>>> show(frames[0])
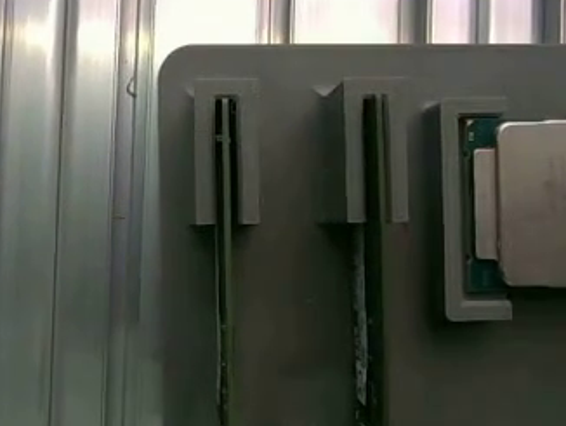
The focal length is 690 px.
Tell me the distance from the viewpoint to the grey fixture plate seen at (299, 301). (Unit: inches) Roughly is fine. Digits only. 7
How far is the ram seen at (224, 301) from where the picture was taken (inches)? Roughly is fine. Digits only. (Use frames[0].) 7
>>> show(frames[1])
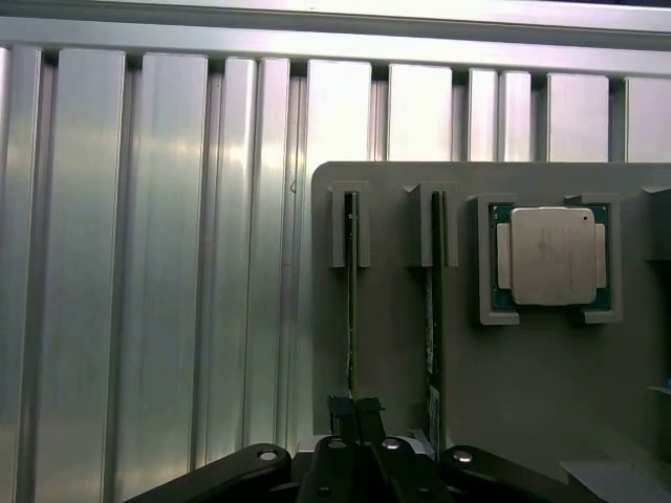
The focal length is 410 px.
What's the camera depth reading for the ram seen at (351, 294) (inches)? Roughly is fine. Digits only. 7
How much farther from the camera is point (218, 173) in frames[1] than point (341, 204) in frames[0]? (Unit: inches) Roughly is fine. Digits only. 1
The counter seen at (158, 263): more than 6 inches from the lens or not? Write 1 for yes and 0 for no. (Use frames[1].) 1
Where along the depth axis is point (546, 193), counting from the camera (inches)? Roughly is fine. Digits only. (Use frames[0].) 7
